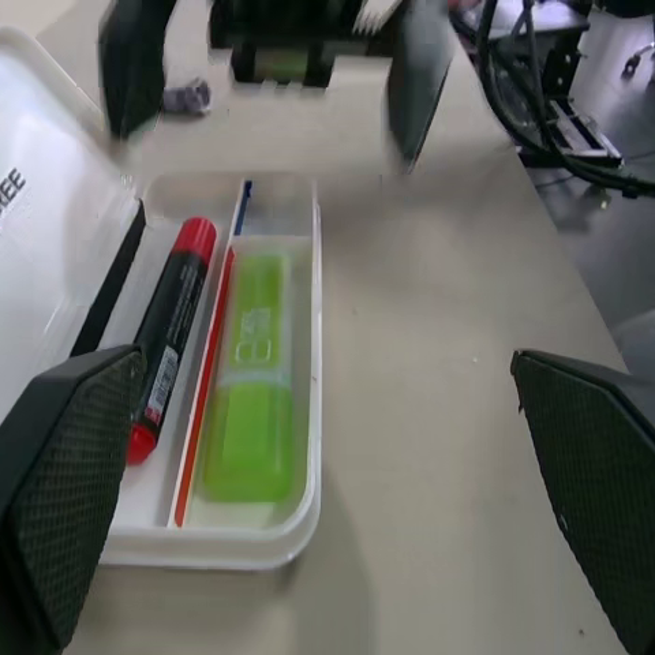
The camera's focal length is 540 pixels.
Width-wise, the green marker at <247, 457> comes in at 2.5 cm.
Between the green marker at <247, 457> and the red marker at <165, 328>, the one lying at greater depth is the red marker.
